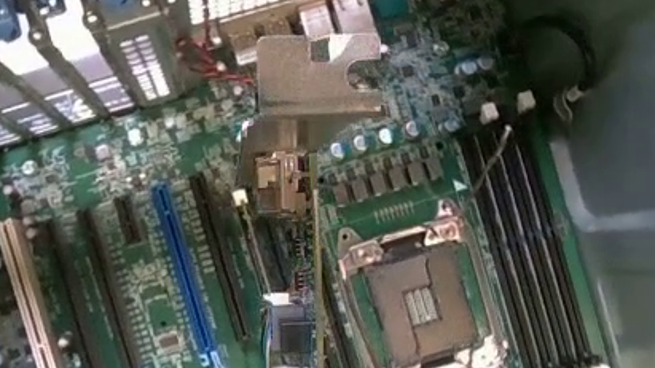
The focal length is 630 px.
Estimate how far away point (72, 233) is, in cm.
33.4
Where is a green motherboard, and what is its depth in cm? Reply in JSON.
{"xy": [394, 166], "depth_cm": 33.3}
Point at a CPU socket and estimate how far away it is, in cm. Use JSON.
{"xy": [419, 303], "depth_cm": 33.4}
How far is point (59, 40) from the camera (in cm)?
22.9
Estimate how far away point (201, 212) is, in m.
0.32
